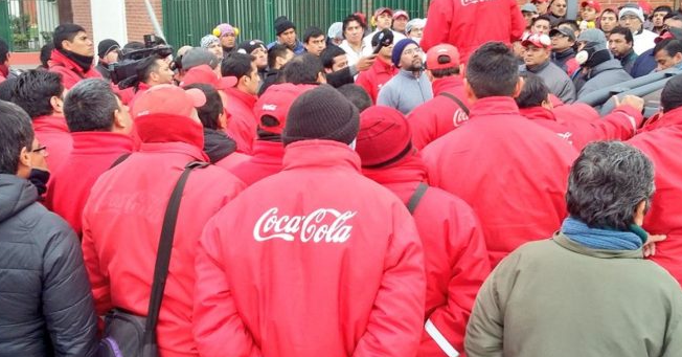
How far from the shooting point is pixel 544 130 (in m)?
3.28

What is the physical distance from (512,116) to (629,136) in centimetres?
119

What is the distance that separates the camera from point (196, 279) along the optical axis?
107 inches

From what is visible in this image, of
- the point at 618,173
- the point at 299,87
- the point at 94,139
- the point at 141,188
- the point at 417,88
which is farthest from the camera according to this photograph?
the point at 417,88

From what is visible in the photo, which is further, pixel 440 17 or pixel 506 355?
pixel 440 17

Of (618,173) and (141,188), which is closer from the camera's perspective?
(618,173)

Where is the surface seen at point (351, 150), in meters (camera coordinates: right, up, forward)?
(0.04, 0.10, 2.57)

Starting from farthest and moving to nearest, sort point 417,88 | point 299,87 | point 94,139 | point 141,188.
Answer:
1. point 417,88
2. point 299,87
3. point 94,139
4. point 141,188

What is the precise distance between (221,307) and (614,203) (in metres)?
1.31

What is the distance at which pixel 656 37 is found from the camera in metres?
8.26

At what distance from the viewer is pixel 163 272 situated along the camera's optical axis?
9.21ft

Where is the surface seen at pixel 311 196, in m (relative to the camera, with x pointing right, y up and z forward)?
(-0.10, -0.06, 2.40)

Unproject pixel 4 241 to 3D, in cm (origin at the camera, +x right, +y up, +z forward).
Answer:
(-121, -23, 267)

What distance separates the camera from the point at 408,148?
2.90 m

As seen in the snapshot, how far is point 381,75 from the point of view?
7088mm

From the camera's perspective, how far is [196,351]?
113 inches

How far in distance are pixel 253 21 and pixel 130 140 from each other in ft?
33.7

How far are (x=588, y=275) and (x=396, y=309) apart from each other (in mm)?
602

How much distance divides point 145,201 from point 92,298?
440 mm

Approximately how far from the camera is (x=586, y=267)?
236 cm

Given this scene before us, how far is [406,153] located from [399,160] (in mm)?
46

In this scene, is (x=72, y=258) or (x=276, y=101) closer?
(x=72, y=258)

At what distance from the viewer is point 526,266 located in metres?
2.46
